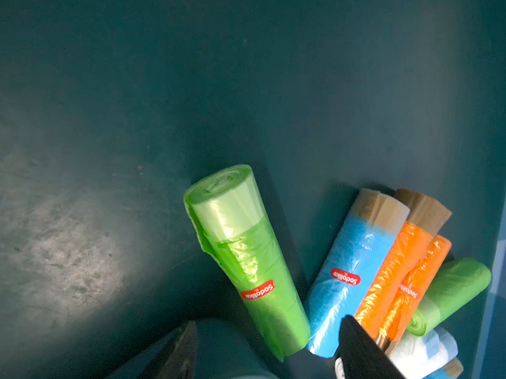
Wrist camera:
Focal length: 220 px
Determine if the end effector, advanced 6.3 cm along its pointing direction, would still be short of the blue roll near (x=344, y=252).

yes

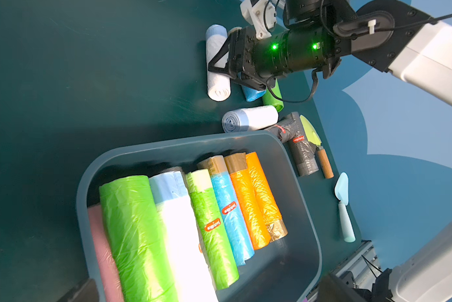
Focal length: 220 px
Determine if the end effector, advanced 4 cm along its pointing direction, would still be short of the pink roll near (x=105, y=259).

yes

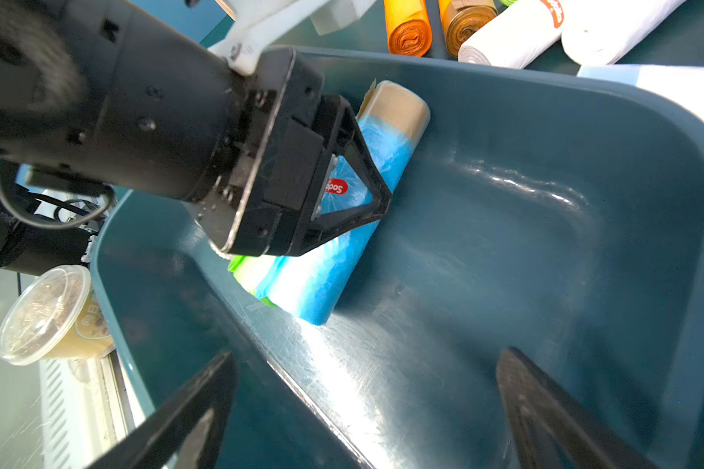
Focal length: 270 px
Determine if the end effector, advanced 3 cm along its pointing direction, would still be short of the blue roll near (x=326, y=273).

yes

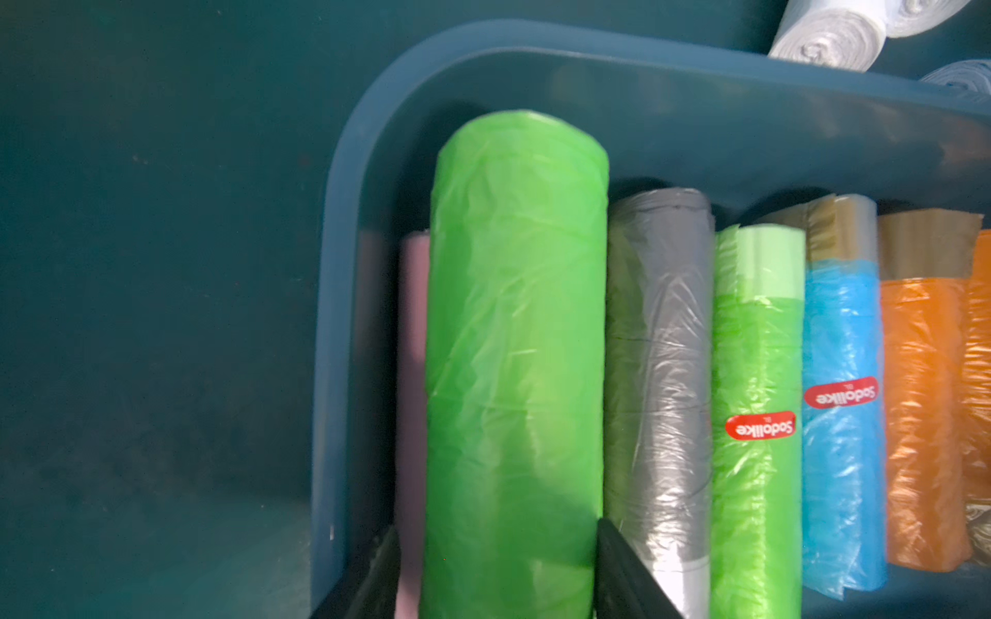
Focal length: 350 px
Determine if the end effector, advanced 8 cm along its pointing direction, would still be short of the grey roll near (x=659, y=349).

no

